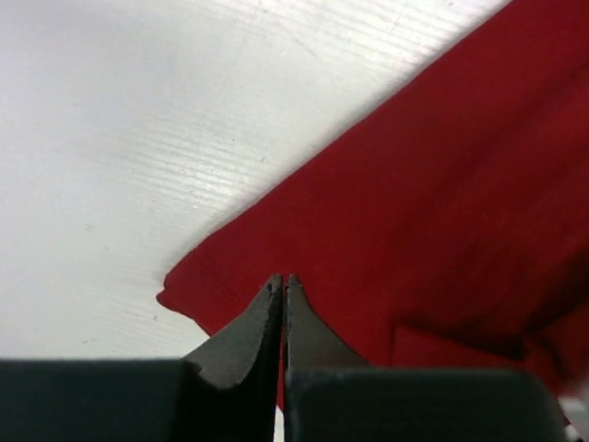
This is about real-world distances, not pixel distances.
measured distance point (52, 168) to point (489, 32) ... 21.1 cm
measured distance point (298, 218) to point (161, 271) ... 8.1 cm
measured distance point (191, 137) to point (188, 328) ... 10.8 cm
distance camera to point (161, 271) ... 23.5 cm
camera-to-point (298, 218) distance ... 21.6 cm
